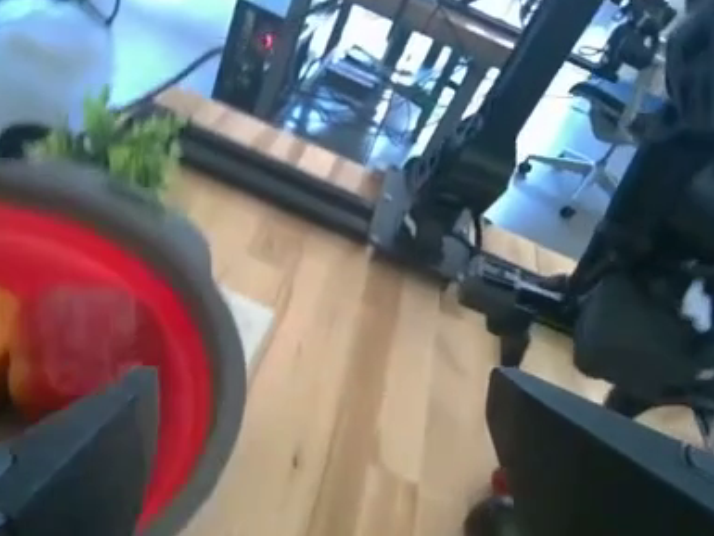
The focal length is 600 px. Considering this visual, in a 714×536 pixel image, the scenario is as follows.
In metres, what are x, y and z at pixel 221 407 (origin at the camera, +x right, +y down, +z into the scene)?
(-0.049, 0.050, 0.211)

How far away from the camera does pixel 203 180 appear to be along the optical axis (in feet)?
2.313

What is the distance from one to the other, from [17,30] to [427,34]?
184.6cm

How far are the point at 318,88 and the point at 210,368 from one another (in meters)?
2.723

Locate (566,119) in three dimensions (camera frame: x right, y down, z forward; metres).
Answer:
(1.181, -0.846, 3.638)

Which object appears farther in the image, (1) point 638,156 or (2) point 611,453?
(1) point 638,156

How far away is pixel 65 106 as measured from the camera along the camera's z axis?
220.3 centimetres

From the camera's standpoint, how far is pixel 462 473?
523 mm

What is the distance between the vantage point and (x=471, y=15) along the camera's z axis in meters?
1.886

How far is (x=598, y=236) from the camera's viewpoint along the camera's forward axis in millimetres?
393

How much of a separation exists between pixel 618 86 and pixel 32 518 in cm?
345.8

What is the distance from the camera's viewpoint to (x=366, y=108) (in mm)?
2889

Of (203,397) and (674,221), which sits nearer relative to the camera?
(203,397)

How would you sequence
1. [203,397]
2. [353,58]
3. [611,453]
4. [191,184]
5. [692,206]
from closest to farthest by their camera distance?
[611,453] → [203,397] → [692,206] → [191,184] → [353,58]

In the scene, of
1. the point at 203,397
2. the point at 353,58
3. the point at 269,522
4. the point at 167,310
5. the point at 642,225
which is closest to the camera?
the point at 203,397

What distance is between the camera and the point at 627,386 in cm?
36.5

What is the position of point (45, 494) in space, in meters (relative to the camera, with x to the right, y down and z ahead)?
(-0.033, 0.024, 0.059)

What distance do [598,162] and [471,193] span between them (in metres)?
3.015

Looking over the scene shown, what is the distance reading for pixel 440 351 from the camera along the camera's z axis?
2.093ft

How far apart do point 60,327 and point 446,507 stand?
1.208 feet

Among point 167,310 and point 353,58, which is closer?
point 167,310

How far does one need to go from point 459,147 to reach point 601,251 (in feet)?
0.931

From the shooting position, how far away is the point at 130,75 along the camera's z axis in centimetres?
257.5
